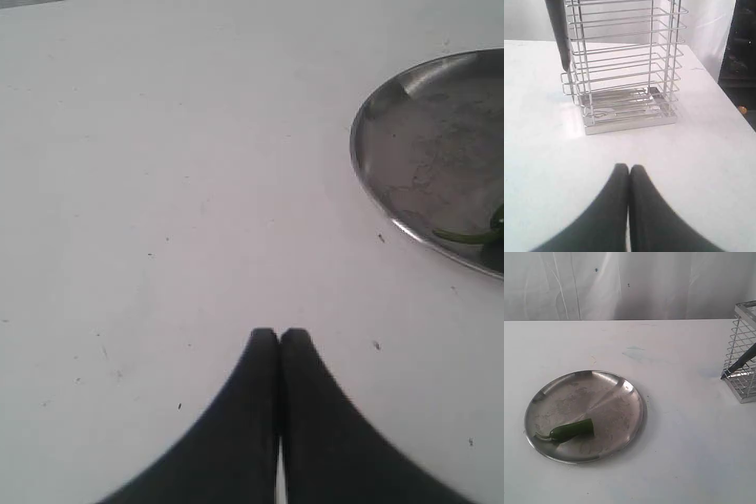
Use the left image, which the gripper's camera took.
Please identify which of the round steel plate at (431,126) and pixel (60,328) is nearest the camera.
Pixel (60,328).

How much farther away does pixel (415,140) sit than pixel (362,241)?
Roughly 2.4 in.

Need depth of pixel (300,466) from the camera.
Roughly 2.7 in.

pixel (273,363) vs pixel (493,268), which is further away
Pixel (493,268).

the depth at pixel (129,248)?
Roughly 12.5 in.

